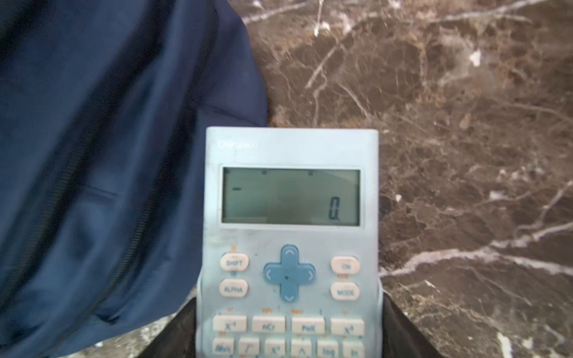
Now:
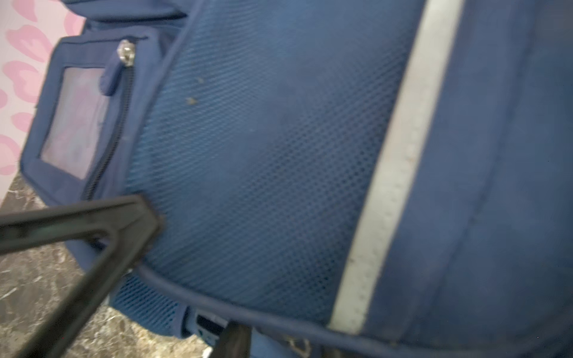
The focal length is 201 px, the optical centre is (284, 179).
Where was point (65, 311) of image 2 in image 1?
moved
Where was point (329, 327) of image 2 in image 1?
moved
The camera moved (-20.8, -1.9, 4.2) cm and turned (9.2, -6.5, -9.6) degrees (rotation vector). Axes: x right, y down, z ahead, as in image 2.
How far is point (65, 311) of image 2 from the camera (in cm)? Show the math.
Match in image 1: it moved, so can't triangulate
Estimated depth ~ 5.7 cm
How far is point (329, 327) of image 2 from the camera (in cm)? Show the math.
Match in image 1: it moved, so can't triangulate
Estimated depth ~ 7.0 cm
